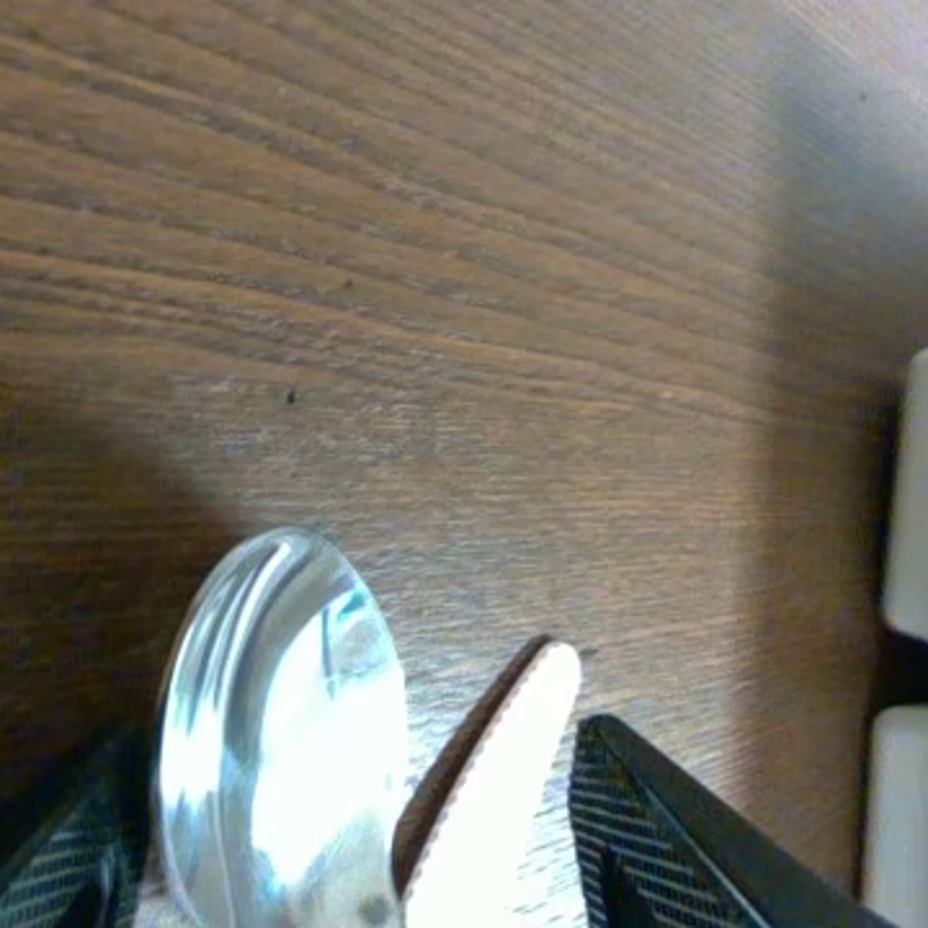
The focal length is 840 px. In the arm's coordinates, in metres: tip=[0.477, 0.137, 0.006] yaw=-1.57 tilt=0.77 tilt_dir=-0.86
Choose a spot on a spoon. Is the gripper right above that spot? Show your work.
Spoon: at (284, 720)
Spot straight below the gripper: (318, 745)
Error right in the picture ≈ -0.005 m
Error up in the picture ≈ 0.004 m
Picture right, in the arm's axes = (cos(yaw), sin(yaw)) = (cos(-1.57), sin(-1.57)) = (0.001, -1.000)
Picture up, in the arm's axes = (-sin(yaw), cos(yaw)) = (1.000, 0.001)
Move = error right × picture right + error up × picture up = -0.005 × (0.001, -1.000) + 0.004 × (1.000, 0.001) = (0.004, 0.005) m
Goal = tip + move = (0.477, 0.137) + (0.004, 0.005) = (0.481, 0.142) m
Length of the move = √(0.004² + 0.005²) = 0.006 m
Lined up (within 0.02 m)? 0.006 < 0.02, so yes
